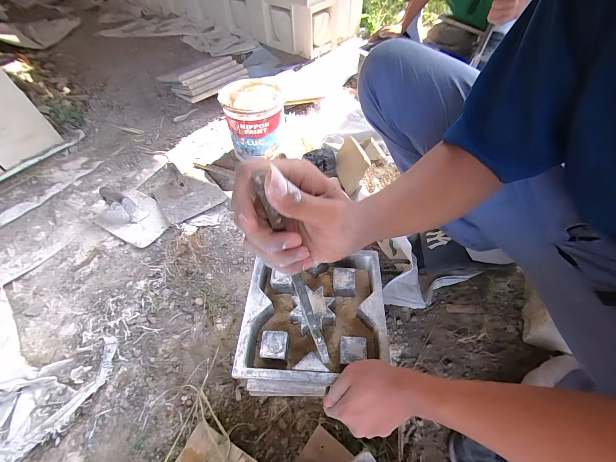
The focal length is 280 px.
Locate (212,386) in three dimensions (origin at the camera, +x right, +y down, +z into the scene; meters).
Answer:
(-0.177, 0.287, 0.508)

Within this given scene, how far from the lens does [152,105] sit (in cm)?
108.6

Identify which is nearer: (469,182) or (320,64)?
(469,182)

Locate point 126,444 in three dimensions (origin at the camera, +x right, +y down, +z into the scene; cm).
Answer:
(-30.1, 35.6, 45.9)

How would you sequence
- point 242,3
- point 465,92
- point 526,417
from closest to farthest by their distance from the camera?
point 526,417, point 465,92, point 242,3

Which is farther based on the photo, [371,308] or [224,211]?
[224,211]

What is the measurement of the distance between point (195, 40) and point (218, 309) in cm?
145.9

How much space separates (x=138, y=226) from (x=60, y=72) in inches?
45.08

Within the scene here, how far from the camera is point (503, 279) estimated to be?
0.602 metres

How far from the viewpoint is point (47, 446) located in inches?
17.99

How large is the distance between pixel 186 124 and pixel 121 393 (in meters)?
0.870

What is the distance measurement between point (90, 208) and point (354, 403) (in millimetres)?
871

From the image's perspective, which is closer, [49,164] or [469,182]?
[469,182]

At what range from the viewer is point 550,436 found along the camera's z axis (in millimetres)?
217

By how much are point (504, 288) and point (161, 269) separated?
2.496 ft

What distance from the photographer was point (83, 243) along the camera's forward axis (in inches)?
28.37

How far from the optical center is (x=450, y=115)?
0.439 metres

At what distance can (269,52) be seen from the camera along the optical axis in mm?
1368

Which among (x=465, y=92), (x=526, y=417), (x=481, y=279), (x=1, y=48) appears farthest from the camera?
(x=1, y=48)

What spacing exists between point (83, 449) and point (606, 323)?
0.767 metres

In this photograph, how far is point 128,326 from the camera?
57.7 cm

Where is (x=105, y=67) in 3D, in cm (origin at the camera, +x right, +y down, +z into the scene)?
(-97.7, -79.2, 133.3)

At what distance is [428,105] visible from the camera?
0.439 m
